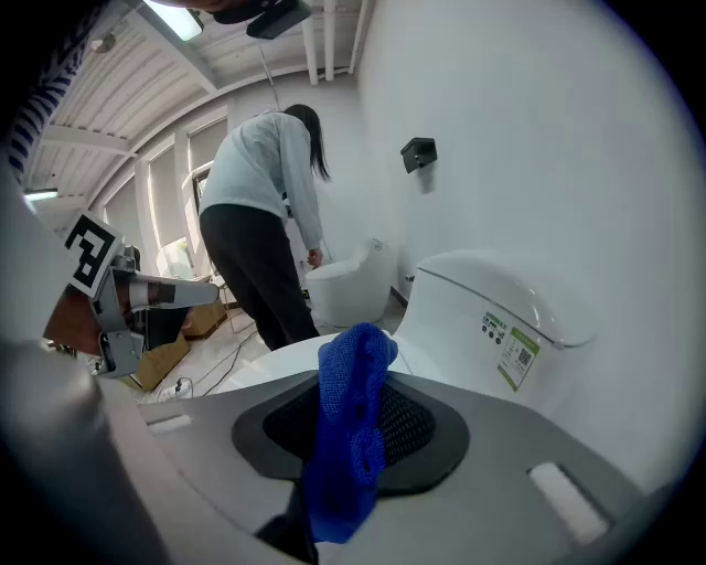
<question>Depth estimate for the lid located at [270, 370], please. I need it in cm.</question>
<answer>36.4cm</answer>
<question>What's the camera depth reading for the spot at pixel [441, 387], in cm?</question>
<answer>7.0cm</answer>
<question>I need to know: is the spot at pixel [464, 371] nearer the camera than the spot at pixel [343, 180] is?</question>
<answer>yep</answer>
